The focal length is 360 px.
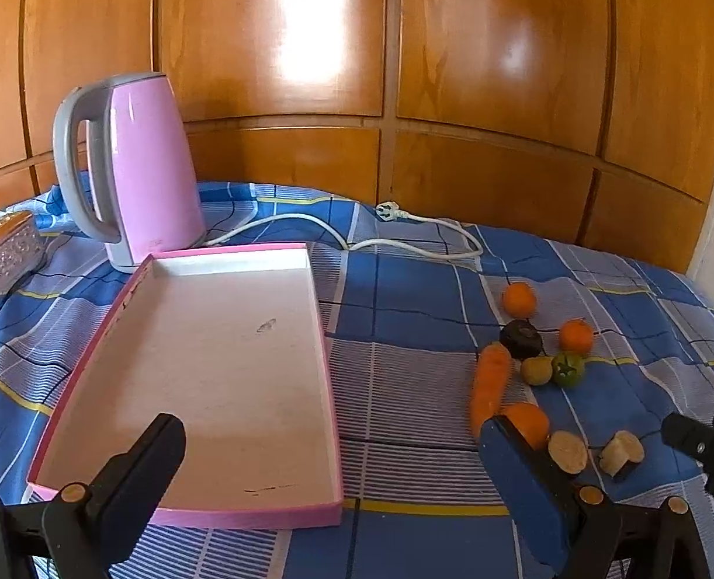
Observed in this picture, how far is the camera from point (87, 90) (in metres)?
0.240

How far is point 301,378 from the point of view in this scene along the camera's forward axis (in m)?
0.252

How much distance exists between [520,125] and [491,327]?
35.5 centimetres

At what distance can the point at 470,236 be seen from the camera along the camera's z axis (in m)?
0.497

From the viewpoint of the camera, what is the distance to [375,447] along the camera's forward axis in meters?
0.208

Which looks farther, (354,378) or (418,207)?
(418,207)

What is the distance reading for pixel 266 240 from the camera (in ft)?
1.490

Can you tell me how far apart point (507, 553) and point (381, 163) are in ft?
1.708

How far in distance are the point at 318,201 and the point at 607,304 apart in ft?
1.467

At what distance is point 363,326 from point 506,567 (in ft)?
0.744

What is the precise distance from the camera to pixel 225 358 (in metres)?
0.263

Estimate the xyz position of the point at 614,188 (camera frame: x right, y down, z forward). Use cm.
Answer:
(47.3, -19.0, 51.4)

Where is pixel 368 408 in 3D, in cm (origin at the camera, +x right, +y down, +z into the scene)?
(0.8, 8.1, 23.6)

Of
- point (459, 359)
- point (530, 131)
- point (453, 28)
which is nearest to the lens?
point (459, 359)

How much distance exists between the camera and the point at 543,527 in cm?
6.2

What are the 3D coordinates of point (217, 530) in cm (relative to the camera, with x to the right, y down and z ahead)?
(-7.2, 12.6, 14.7)

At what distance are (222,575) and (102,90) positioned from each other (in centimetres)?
42.3

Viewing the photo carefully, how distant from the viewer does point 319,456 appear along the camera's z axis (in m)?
0.197

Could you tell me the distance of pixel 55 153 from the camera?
23.9 cm

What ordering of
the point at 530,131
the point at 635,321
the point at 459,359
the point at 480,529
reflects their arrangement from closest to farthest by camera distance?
the point at 480,529 → the point at 459,359 → the point at 635,321 → the point at 530,131

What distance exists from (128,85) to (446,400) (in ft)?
1.407

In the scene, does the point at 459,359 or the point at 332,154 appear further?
the point at 332,154
